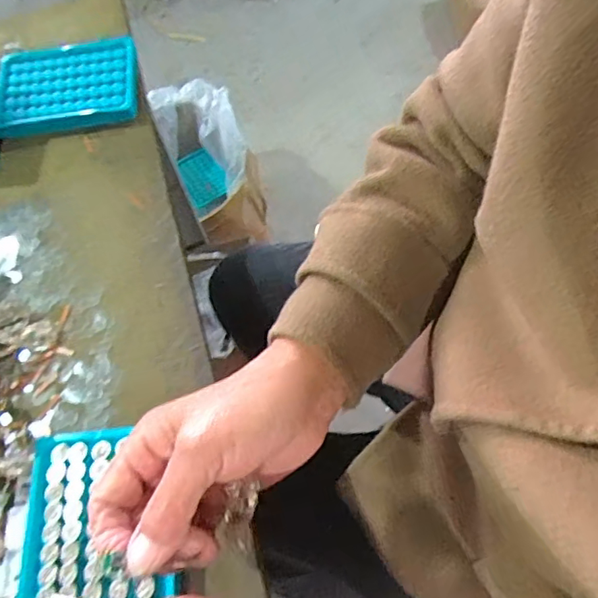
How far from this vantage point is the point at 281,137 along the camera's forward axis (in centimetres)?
133.4

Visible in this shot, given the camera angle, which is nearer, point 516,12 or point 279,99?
point 516,12

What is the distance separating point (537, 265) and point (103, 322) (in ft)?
0.997

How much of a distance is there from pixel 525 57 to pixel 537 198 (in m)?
0.054

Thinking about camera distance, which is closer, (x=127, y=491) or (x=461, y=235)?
(x=127, y=491)

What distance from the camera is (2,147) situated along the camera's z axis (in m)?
0.470

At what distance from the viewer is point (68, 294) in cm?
40.0

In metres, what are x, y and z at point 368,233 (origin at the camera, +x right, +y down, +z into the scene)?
(0.039, -0.037, 0.286)

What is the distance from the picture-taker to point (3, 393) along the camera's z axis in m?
0.367

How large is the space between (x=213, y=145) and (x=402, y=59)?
77.1 centimetres

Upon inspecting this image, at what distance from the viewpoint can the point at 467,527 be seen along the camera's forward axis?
1.178 feet

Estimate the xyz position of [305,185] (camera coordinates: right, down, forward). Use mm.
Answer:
(17, -296, 1328)

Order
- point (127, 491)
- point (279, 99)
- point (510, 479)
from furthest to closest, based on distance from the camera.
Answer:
point (279, 99)
point (127, 491)
point (510, 479)

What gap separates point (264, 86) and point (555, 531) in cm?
143.8

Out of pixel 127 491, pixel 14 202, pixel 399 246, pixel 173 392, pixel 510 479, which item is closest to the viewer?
pixel 510 479

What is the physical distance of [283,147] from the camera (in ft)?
4.368

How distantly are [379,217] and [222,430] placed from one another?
0.146 metres

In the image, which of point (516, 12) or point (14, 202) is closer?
point (516, 12)

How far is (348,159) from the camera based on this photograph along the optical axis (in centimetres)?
134.4

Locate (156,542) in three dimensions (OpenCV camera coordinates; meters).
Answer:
(-0.062, 0.106, 0.224)

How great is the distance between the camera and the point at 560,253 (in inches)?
8.24

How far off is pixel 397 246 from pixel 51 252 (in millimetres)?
292

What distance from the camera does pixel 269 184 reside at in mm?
1303
